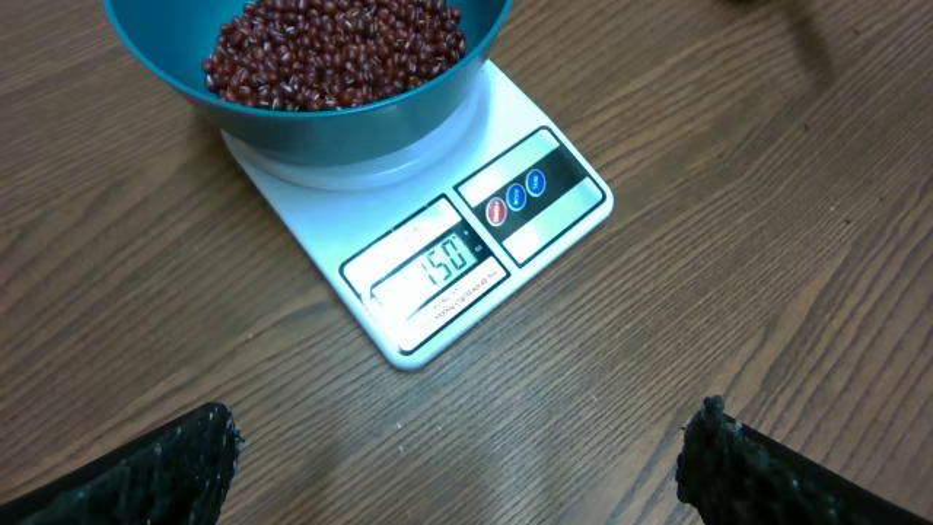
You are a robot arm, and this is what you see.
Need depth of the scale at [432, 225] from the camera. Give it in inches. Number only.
9.6
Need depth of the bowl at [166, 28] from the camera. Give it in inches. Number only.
8.2
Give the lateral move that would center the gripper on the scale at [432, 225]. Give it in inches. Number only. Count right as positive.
-0.7
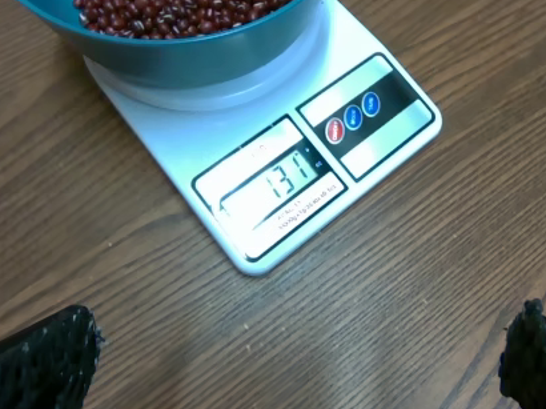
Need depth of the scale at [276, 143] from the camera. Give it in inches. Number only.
9.6
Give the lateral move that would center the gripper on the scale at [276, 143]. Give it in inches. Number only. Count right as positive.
-0.7
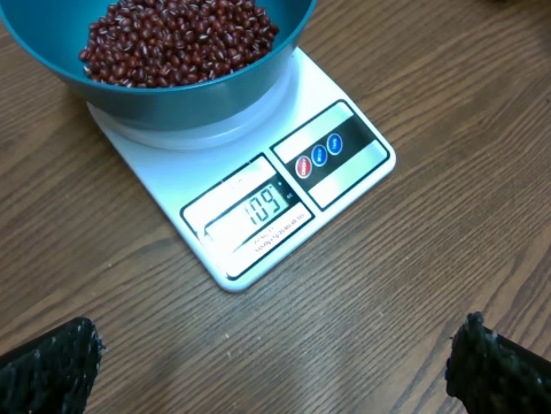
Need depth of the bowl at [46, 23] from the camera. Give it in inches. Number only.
8.2
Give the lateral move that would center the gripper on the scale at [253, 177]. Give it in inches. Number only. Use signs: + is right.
-0.7
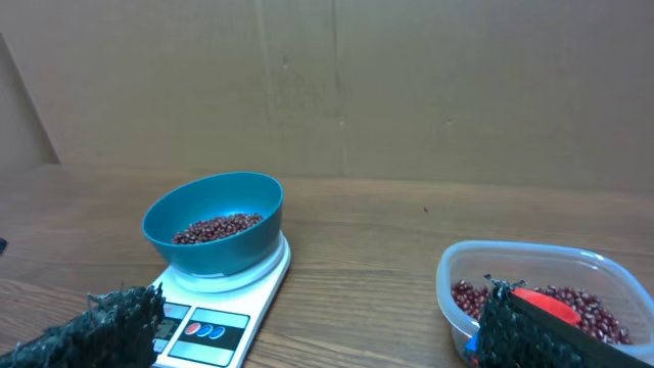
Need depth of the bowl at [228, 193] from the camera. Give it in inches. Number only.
18.8
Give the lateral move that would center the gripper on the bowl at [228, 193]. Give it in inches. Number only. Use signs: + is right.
-5.5
